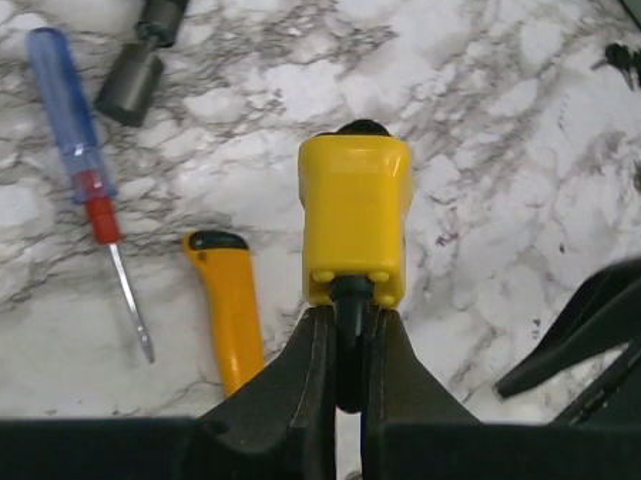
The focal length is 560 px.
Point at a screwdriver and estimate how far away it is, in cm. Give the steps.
Pixel: (46, 44)
Endpoints: (41, 29), (148, 361)
Size in the image = √((148 - 41)² + (361 - 29)²) = 349 px
True size ≈ 19.1 cm
Depth = focal length · true size / size in the image = 560 · 19.1 / 349 = 30.6 cm
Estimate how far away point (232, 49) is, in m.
0.372
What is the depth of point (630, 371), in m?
0.606
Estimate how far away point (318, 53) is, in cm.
40.8
